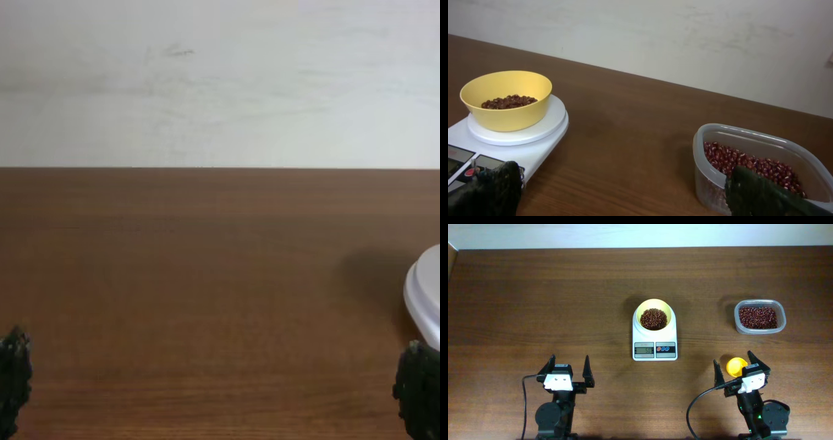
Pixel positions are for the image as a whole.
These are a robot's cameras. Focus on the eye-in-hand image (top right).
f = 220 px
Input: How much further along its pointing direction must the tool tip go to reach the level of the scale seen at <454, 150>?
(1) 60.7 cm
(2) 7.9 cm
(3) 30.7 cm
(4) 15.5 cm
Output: 4
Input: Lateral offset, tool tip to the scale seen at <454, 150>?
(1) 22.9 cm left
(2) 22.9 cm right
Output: 1
